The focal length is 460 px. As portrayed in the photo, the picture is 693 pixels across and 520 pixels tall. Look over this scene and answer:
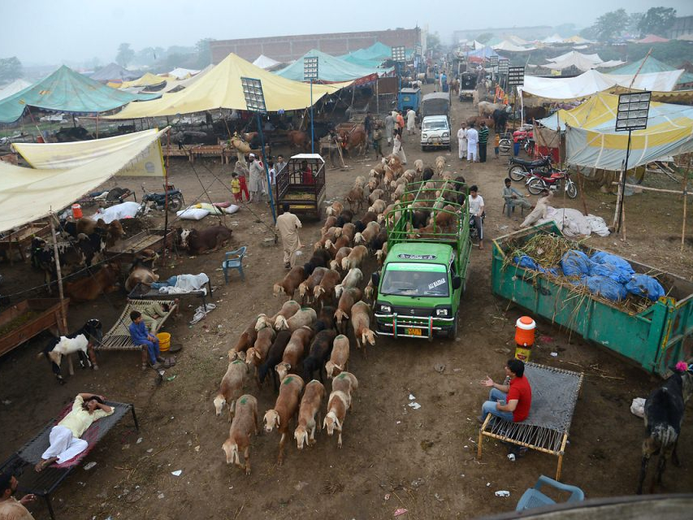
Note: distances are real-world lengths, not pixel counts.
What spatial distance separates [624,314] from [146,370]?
29.1 feet

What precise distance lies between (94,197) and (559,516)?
21.3m

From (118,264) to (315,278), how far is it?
6.20 m

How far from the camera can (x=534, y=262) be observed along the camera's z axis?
31.1 feet

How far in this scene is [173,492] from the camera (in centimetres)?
642

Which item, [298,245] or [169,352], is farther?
[298,245]

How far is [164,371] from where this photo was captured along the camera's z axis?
9041 millimetres

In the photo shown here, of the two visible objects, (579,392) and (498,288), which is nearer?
(579,392)

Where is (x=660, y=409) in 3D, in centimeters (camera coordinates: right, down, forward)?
(391, 186, 585)

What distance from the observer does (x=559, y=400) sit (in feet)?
22.4

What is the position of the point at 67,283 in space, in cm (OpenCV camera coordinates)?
(-734, 61, 1171)

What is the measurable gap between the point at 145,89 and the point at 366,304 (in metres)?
43.6

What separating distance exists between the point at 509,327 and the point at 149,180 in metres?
20.2

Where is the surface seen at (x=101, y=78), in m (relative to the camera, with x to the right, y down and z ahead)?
(-36.71, -27.15, 66.86)

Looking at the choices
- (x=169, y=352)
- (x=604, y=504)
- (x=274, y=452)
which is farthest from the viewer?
(x=169, y=352)

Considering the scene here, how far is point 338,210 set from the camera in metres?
15.7

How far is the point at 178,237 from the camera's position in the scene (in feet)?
47.3

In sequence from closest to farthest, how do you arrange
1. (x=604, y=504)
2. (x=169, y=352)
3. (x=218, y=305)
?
(x=604, y=504) → (x=169, y=352) → (x=218, y=305)

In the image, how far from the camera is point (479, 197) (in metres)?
13.4

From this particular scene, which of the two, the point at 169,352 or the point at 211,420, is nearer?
the point at 211,420

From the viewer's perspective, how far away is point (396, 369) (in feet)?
28.9

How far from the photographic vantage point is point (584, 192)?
1753cm

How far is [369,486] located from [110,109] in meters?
27.0
